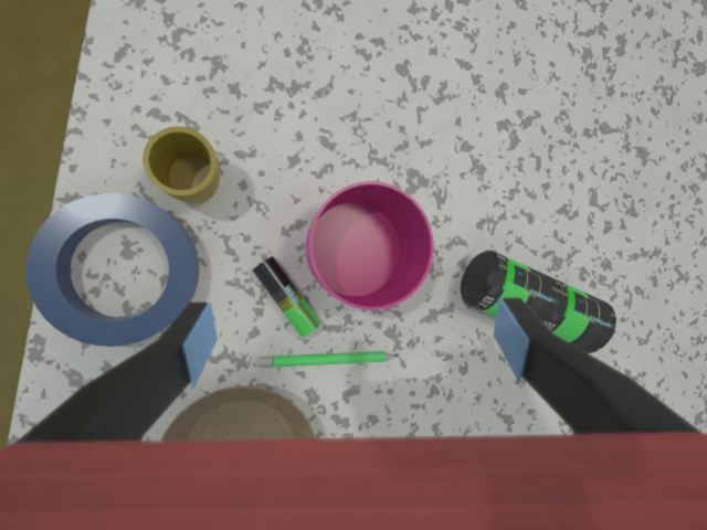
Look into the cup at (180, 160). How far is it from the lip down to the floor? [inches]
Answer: 2.0
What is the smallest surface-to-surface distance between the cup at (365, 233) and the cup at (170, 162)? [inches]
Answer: 3.0
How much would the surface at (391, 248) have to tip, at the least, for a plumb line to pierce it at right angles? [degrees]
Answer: 0
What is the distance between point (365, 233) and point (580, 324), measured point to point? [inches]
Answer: 8.0
